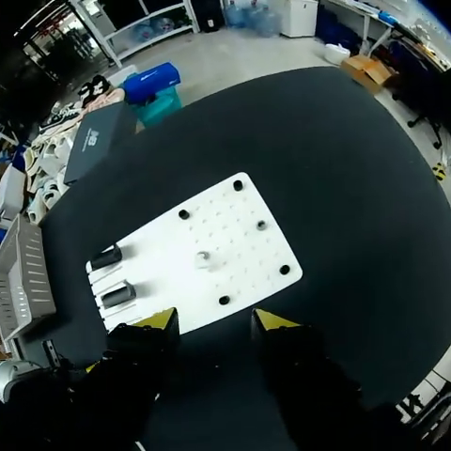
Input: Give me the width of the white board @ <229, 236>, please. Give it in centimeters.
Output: Around 16.0 centimeters, I'd say.
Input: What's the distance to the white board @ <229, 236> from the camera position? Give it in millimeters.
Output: 246 millimeters or so.
